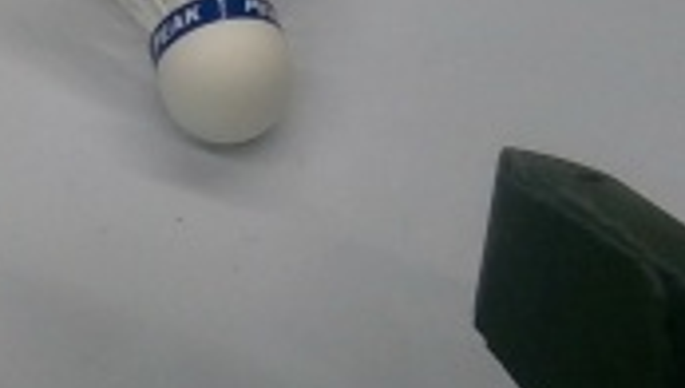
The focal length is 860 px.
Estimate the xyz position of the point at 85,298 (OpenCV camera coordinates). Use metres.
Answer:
(-0.044, 0.018, 0.143)

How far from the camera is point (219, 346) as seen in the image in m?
0.140

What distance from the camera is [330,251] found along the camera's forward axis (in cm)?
15.5

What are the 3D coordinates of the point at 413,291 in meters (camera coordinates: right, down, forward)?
(0.011, 0.016, 0.151)

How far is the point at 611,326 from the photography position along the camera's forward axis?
0.083 metres

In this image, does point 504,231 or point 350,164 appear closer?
point 504,231

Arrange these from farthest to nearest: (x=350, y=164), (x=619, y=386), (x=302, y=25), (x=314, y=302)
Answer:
(x=302, y=25)
(x=350, y=164)
(x=314, y=302)
(x=619, y=386)

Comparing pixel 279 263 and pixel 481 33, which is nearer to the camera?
pixel 279 263

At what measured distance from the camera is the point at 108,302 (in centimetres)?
14.3

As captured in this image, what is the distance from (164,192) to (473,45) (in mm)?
77

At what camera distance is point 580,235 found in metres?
0.087

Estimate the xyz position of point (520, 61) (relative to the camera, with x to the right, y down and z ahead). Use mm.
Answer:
(36, -28, 193)

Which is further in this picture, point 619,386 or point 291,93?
point 291,93

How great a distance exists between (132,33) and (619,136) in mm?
103

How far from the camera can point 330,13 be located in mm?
199

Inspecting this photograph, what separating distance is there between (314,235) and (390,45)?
5.6 cm

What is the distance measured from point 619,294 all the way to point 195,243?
87mm

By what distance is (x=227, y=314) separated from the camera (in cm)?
14.5

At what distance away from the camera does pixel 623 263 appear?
0.267 feet

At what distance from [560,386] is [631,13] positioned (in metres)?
0.135

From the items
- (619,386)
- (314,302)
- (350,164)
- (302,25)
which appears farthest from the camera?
(302,25)

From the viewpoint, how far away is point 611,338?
0.274 feet

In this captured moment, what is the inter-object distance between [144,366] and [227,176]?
43mm
